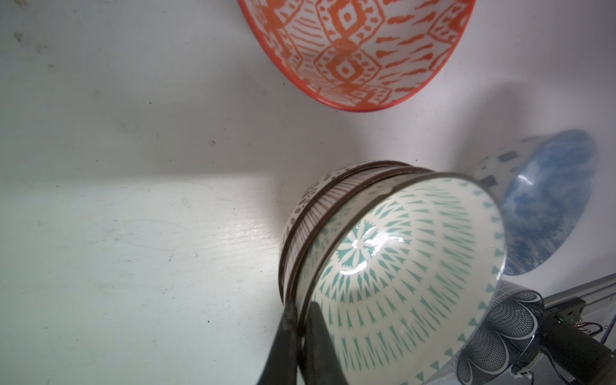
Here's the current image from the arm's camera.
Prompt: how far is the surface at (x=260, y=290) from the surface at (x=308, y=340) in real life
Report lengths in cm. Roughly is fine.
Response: roughly 12 cm

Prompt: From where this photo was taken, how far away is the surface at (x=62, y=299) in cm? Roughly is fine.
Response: Around 14 cm.

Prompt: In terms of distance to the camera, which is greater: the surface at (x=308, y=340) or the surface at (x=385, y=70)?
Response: It would be the surface at (x=385, y=70).

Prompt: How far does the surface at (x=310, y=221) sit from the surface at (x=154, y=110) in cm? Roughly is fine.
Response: Close to 11 cm.

